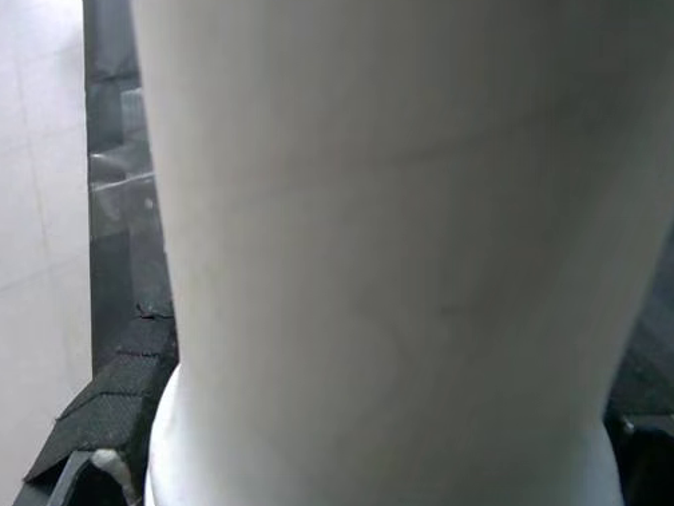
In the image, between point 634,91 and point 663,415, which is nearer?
point 634,91

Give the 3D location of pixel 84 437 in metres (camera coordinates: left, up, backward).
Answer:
(0.030, -0.022, -0.063)

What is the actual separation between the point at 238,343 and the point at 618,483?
5.1cm

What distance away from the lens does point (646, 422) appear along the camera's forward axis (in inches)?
2.64

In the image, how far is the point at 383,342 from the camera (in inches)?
2.06

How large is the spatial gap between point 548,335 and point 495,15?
0.033 meters

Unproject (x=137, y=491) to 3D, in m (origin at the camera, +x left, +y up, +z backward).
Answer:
(0.024, -0.028, -0.064)

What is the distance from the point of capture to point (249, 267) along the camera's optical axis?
0.170ft

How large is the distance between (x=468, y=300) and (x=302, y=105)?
0.92 inches

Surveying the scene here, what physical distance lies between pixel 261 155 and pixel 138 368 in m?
0.041

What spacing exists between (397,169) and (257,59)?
0.015 metres

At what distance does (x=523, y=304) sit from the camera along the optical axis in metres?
0.053

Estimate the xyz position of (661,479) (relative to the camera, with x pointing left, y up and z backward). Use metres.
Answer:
(-0.038, -0.027, -0.066)

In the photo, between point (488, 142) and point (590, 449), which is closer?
point (488, 142)

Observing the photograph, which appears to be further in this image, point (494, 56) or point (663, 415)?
point (663, 415)

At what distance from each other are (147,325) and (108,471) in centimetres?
2.4

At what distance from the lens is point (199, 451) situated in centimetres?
6.2

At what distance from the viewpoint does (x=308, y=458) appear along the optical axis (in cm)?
5.9

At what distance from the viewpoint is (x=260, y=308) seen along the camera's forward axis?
53 mm

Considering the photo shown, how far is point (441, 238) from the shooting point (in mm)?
48

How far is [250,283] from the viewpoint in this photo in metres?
0.052
